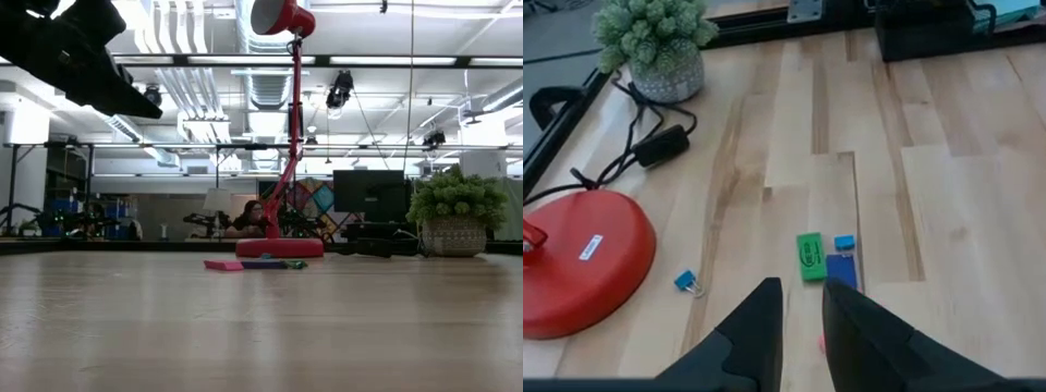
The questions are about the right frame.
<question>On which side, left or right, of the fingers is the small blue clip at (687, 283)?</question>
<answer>Left.</answer>
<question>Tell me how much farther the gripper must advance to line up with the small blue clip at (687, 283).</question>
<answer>193mm.</answer>
